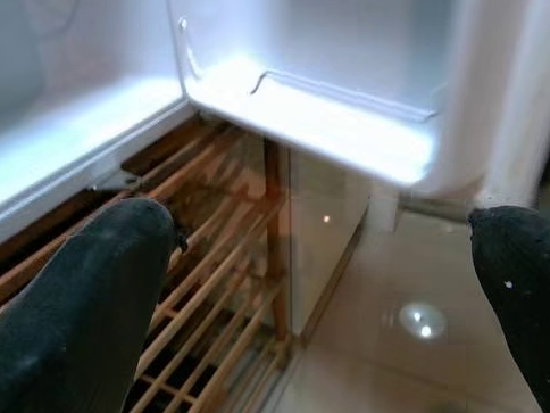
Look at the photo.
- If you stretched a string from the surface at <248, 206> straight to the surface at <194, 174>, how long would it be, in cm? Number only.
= 23.5
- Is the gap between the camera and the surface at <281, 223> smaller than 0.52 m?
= No.
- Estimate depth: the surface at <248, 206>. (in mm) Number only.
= 745
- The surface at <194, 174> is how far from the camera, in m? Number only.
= 0.517
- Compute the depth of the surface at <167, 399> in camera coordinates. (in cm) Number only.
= 66.1
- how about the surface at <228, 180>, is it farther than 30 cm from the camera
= Yes.
